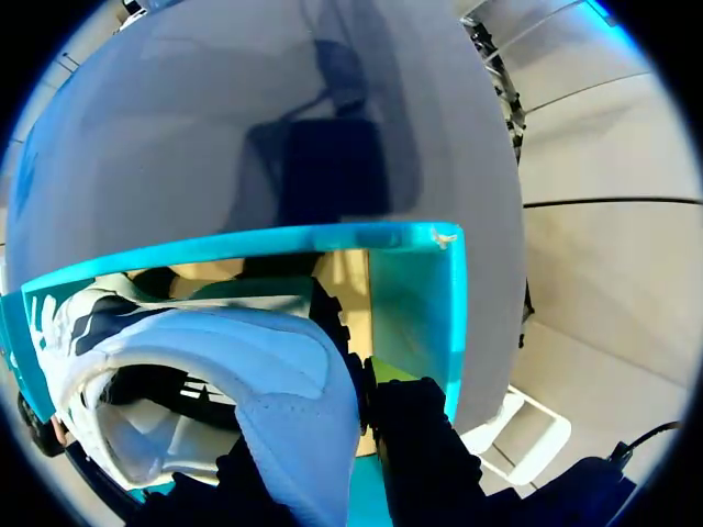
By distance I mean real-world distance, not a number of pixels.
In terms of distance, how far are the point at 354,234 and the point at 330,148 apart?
16.8 centimetres

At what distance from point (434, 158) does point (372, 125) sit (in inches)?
3.01

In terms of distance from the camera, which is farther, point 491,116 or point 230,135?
point 491,116

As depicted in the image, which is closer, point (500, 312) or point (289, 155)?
point (289, 155)

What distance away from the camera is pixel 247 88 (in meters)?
0.181

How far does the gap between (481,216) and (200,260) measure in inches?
10.99

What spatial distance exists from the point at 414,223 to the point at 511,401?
125.8 cm

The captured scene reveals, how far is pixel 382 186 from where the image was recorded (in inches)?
8.62

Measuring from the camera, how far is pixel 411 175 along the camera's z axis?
0.730 ft

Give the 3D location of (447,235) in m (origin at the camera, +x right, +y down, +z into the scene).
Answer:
(0.037, -0.012, 0.082)

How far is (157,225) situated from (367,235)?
0.238 metres

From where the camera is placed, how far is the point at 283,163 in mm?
200

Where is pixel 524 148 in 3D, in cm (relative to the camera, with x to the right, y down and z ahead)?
(109.2, -75.0, 99.9)

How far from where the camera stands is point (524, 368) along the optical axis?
1074 millimetres

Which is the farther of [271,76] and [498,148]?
[498,148]

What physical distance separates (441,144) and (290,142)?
16.6cm

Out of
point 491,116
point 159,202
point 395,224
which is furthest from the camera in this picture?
point 491,116

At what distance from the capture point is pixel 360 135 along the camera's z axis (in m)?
0.209

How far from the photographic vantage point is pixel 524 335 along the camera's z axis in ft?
3.886

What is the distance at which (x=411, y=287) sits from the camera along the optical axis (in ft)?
0.418

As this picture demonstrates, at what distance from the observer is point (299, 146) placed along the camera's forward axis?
0.659 feet

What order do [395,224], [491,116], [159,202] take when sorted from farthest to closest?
[491,116], [159,202], [395,224]

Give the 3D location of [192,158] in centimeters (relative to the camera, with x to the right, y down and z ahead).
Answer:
(-16.4, -11.5, 18.2)
